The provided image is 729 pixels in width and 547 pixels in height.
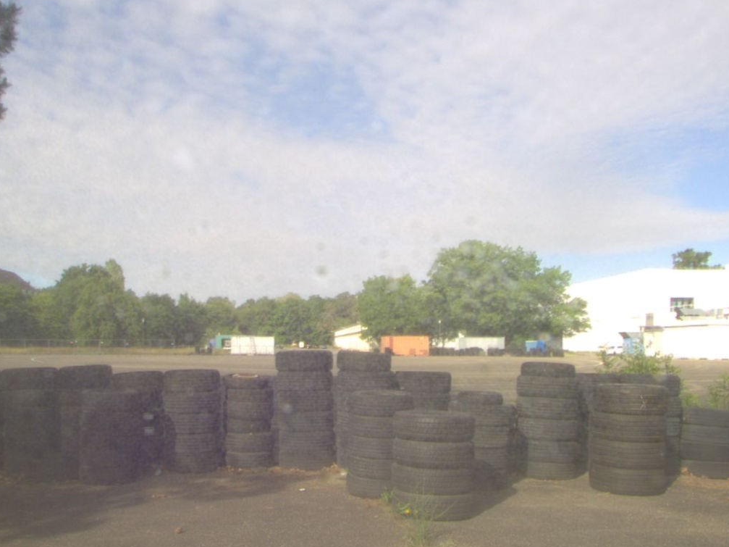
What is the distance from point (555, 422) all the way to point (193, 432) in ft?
12.8

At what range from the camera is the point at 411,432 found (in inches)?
229

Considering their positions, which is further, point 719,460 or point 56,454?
point 719,460

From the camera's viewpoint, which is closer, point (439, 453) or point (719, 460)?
point (439, 453)

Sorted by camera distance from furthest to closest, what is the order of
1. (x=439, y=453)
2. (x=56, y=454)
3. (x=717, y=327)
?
(x=717, y=327)
(x=56, y=454)
(x=439, y=453)

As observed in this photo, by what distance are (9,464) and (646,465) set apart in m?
6.67

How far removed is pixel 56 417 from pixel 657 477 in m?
6.31

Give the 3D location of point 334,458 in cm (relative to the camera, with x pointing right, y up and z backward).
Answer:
(-35, -204, -804)

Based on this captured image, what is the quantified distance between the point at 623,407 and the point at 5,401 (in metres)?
6.68

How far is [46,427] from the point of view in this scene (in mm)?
7501

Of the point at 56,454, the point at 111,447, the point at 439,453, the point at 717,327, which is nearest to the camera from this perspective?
the point at 439,453

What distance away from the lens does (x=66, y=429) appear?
7.66 m

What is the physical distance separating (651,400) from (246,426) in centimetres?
413

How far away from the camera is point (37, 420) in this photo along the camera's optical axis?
7.44 m

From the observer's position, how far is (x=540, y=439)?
7811 mm

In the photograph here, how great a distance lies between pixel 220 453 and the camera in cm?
777

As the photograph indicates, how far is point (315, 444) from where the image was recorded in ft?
25.7

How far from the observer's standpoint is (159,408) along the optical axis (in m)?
7.79

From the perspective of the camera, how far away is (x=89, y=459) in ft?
22.3

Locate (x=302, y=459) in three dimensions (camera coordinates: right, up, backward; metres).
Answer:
(-0.69, -1.99, -7.77)

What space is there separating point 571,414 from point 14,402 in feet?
20.0

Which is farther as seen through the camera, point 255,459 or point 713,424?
point 713,424

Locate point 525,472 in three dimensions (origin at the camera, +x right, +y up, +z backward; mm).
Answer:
(1732, -2096, -7911)
